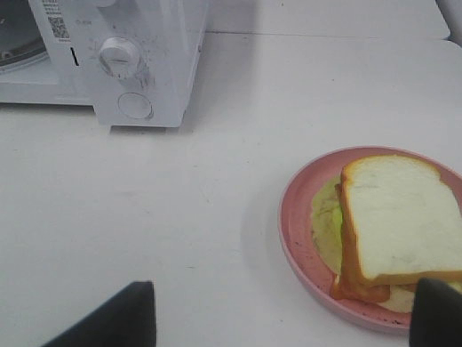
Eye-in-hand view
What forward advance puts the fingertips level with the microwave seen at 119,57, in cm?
34.9
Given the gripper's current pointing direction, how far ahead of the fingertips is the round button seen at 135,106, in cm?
39.6
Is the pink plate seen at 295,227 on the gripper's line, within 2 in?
no
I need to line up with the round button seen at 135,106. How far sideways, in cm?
left: 15.5
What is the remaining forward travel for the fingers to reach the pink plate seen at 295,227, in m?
0.291
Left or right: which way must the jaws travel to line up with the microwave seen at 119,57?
left
